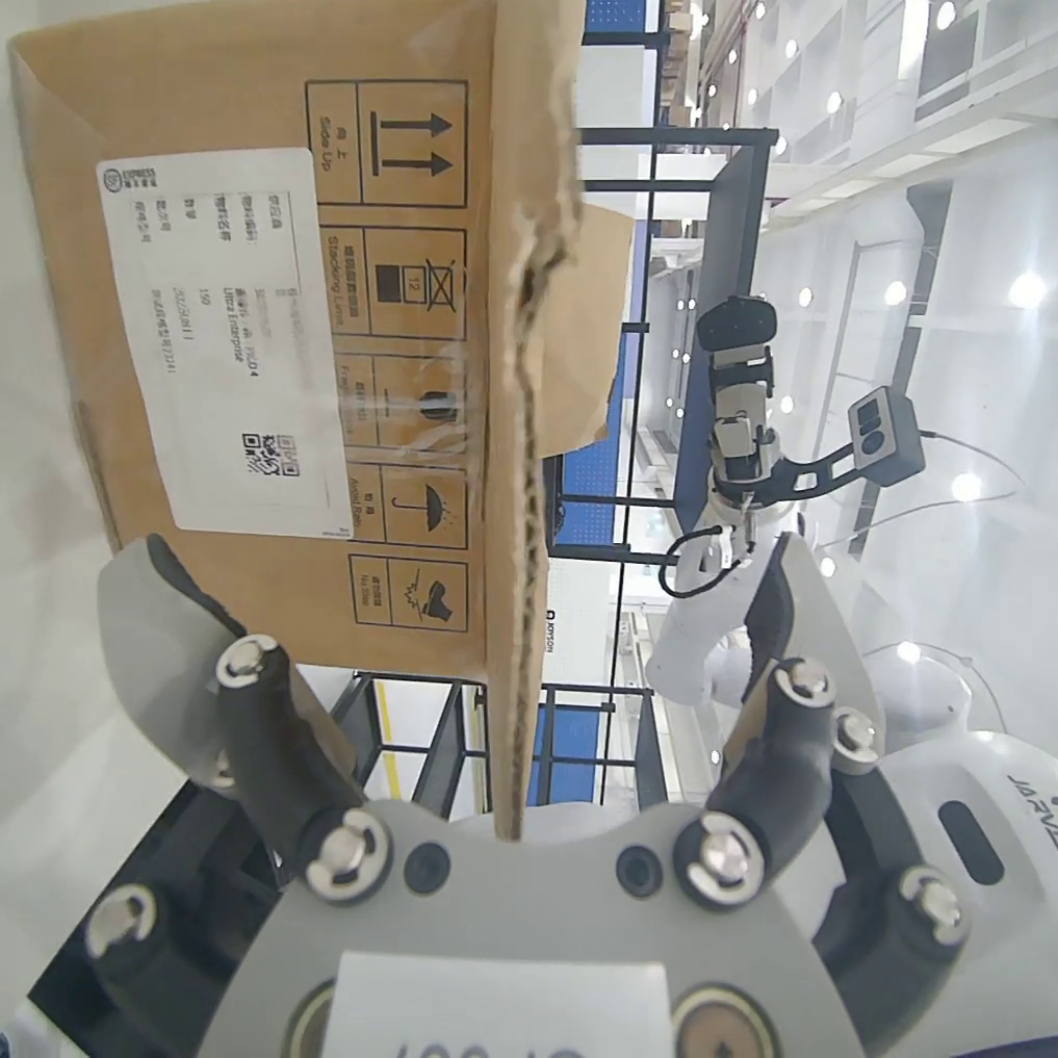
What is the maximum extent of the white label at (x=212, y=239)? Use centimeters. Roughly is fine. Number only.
13
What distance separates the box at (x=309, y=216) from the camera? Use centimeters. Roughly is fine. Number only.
15
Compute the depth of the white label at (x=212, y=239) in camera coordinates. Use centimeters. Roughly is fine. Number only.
15
